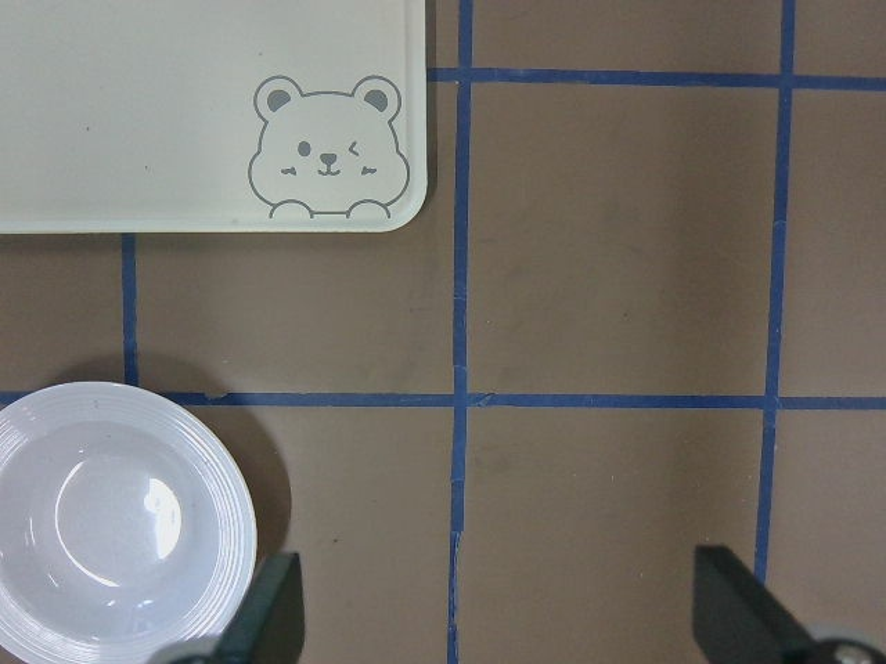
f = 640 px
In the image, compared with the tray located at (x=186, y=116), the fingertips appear lower.
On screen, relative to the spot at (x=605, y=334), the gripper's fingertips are lower.
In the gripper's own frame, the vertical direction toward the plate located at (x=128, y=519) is down.
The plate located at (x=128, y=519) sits 41.6 centimeters from the gripper's fingertips.
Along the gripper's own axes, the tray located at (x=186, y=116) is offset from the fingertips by 19.9 centimeters left, 17.8 centimeters up and 32.2 centimeters forward.
